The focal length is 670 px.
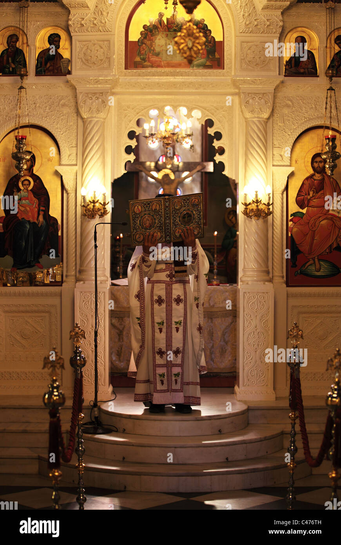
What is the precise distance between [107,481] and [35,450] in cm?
122

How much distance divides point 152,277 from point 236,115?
9.50 ft

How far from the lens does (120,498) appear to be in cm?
620

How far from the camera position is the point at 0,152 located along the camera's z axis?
8922 millimetres

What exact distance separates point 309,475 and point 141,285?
270cm

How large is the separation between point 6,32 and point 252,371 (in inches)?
217

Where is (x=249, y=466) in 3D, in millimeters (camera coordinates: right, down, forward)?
(782, 1932, 6629)

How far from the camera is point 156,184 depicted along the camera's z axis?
534 inches

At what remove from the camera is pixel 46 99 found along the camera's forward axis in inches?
345

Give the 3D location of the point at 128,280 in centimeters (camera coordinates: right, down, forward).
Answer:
(-46, 9, 730)

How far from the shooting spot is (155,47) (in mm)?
8867

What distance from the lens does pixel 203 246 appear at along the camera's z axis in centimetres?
1322

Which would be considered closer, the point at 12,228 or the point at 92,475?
the point at 92,475

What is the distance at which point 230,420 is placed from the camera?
729cm

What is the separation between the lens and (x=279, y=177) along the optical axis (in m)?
8.73

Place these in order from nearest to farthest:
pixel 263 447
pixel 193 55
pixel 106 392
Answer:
pixel 193 55 → pixel 263 447 → pixel 106 392

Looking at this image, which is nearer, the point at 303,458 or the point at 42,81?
the point at 303,458

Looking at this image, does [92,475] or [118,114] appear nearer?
[92,475]

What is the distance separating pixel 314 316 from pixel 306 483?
260 centimetres

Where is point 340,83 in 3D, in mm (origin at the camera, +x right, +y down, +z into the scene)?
(2239, -2481, 8758)

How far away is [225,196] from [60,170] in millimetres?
5387

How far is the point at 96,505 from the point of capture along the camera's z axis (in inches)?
234

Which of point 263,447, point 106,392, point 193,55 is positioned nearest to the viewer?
point 193,55
